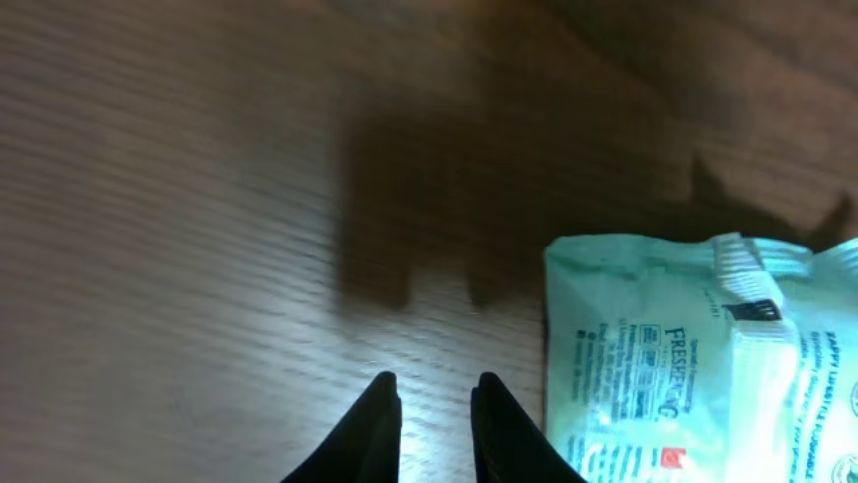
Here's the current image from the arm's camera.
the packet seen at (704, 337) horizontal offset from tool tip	5.7 centimetres to the right
